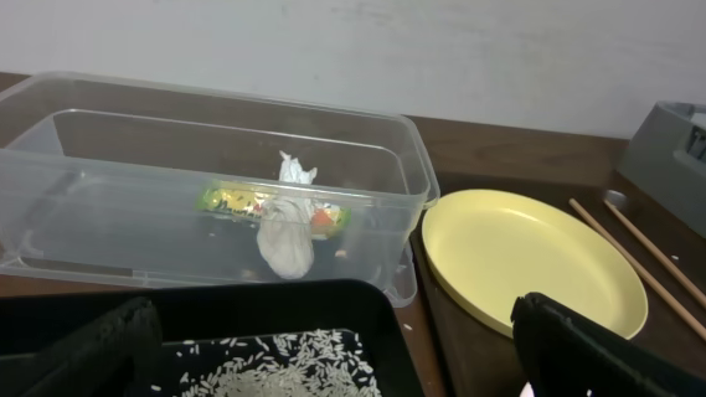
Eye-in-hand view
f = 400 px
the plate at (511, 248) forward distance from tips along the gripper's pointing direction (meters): 0.237
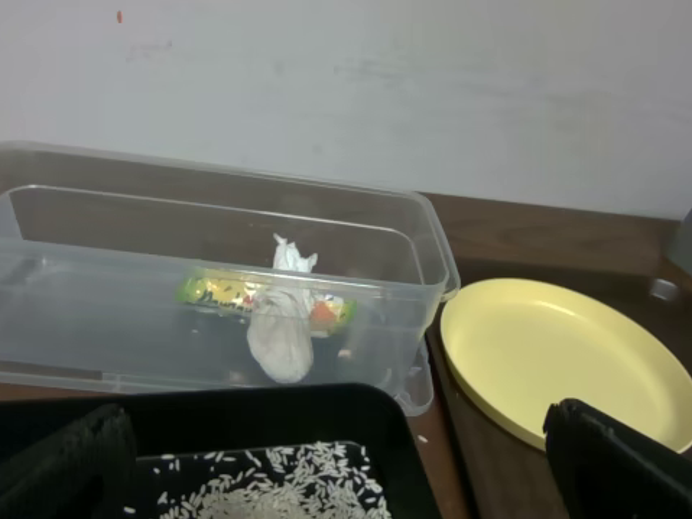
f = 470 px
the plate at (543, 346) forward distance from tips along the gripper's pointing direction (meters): 0.239
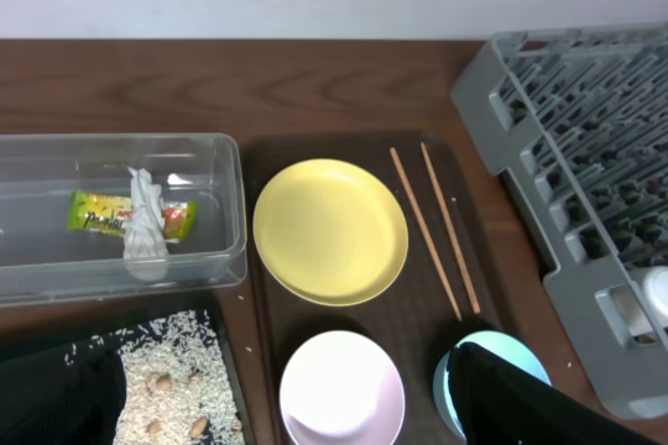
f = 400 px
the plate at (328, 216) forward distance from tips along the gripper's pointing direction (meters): 0.376
